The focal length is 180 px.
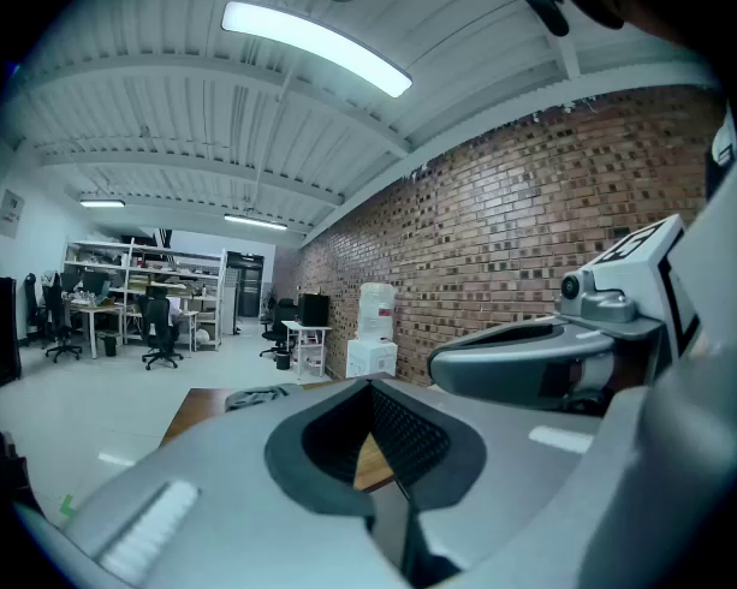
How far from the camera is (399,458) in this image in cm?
7.8

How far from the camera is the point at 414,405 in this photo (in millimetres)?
78

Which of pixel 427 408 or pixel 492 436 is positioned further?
pixel 427 408

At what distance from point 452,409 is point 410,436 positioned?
0.080 ft

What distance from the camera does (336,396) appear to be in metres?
0.09

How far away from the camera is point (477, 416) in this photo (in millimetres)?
63

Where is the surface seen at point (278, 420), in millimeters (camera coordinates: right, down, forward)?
(-38, 53, 63)

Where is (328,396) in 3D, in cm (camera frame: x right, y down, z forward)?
(-2.0, 5.2, 8.5)

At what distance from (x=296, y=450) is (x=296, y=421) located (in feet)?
0.05

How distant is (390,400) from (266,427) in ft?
0.20

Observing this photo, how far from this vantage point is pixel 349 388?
0.09m

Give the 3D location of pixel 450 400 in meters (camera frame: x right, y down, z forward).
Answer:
(0.041, 0.053, 0.079)

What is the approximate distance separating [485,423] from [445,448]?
0.77 inches

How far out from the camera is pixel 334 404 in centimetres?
7.8

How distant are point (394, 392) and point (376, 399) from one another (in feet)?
0.04

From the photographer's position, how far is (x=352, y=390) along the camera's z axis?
9.3 cm

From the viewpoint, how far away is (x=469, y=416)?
2.52 inches

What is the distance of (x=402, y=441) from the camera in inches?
3.07

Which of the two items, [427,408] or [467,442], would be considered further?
[427,408]
